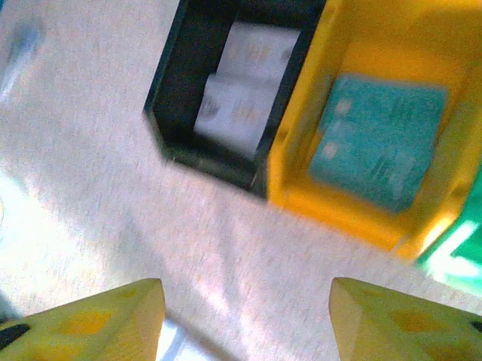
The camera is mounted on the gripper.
Input: left or right: which way does the black bin seen at column 174, row 83 go to reach the yellow bin seen at column 316, row 187?
Output: right
Input: The yellow bin seen at column 316, row 187 is the goal: which vertical direction on screen gets the black bin seen at column 174, row 83 there?
Output: down
Input: Compared with the teal card seen at column 381, row 146, is the black bin seen at column 174, row 83 on the right or the left in the picture?
Output: left
Input: Vertically in the image, from the black bin seen at column 174, row 83 to the teal card seen at column 381, row 146: up or down?
Output: down
